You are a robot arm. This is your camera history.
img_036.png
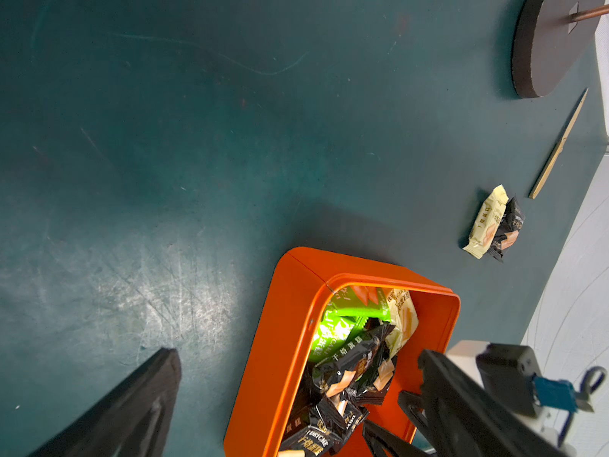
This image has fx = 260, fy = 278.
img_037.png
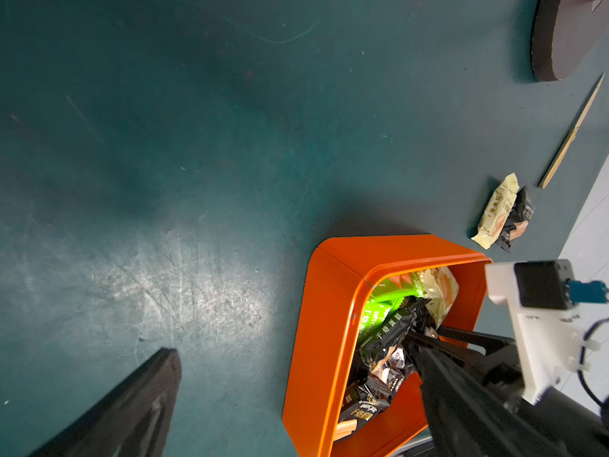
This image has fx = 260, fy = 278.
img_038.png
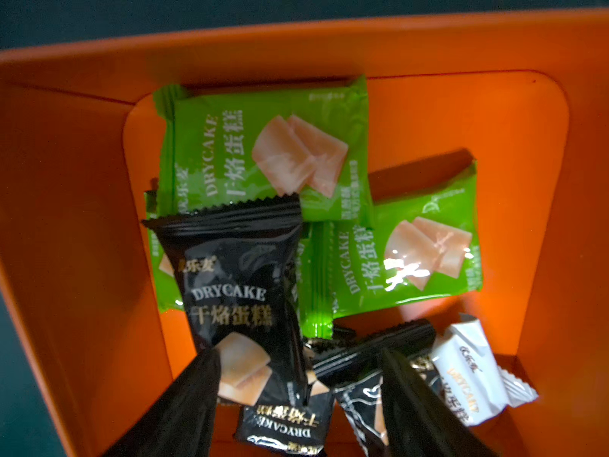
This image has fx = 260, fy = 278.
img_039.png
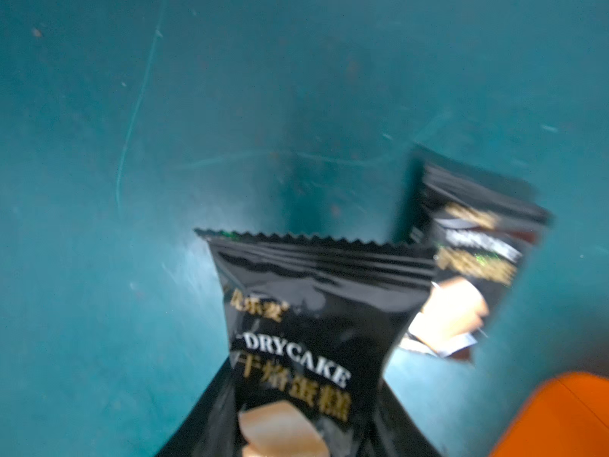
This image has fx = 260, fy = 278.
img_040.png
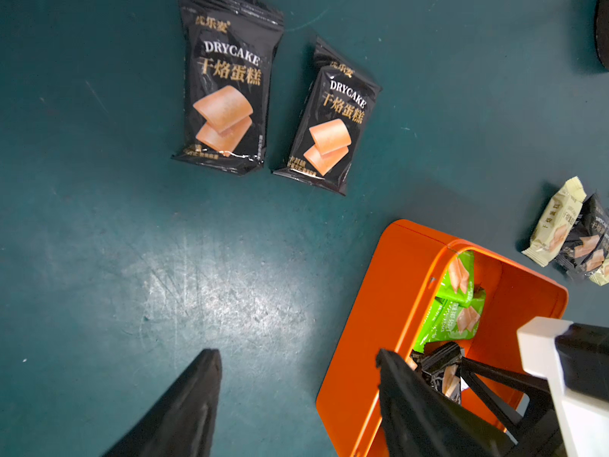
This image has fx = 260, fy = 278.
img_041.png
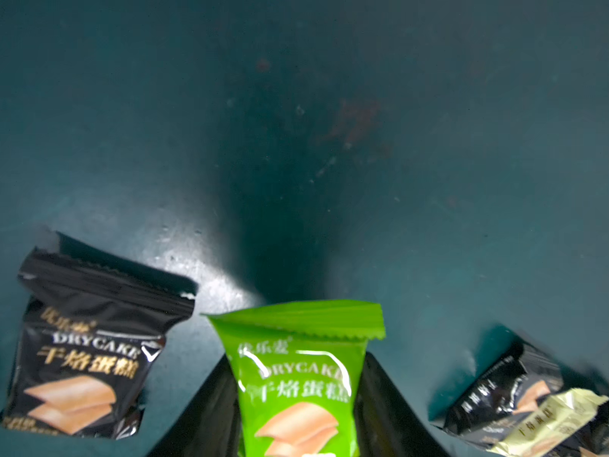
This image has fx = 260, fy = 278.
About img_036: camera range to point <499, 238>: 369 mm.
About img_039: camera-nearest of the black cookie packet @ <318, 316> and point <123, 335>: The black cookie packet @ <318, 316>.
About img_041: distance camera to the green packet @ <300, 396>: 75 mm.
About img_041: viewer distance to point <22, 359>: 89 mm.
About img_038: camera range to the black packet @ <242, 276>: 90 mm.
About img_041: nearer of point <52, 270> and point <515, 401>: Point <52, 270>.
